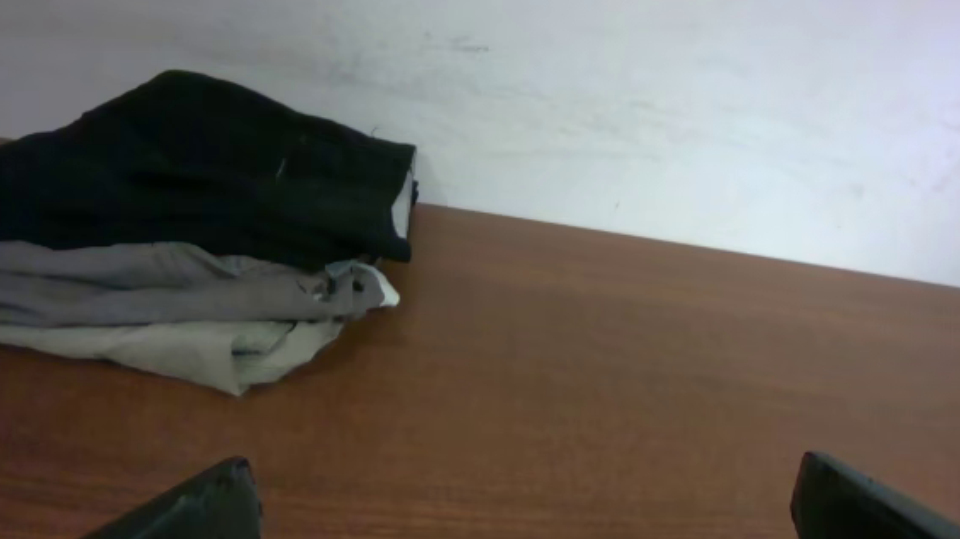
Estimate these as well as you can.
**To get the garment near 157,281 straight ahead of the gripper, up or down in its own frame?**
Down

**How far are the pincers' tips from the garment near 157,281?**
About 319 millimeters

